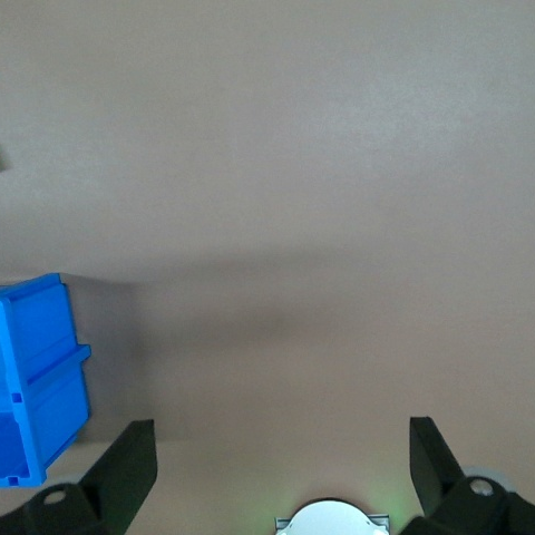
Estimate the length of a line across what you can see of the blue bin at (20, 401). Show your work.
Physical span ≈ 25.7 cm
Edges: (21, 283), (21, 485)
Span in pixels = 485 - 283 = 202 px
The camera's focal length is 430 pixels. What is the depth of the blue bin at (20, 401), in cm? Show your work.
Depth = focal length * physical span / span in pixels = 430 * 25.7 / 202 = 54.7 cm
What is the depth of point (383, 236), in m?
0.596
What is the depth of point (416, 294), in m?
0.611
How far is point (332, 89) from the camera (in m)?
0.559
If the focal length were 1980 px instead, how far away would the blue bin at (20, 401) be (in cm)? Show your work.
Depth = focal length * physical span / span in pixels = 1980 * 25.7 / 202 = 251.9 cm
